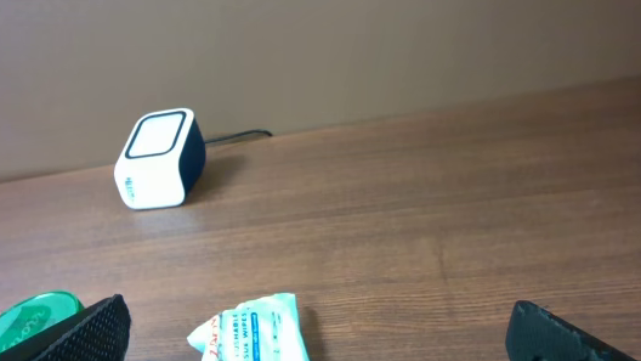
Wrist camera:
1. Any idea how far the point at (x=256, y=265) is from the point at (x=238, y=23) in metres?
0.348m
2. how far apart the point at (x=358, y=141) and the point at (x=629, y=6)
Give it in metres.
0.398m
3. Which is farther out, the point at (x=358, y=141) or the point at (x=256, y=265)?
The point at (x=358, y=141)
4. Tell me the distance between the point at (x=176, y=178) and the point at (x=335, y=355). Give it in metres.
0.302m
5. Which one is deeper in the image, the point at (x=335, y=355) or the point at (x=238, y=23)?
The point at (x=238, y=23)
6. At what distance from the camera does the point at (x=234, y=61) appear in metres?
0.571m
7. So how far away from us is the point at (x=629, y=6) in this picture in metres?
0.515m
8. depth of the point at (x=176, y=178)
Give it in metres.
0.478m
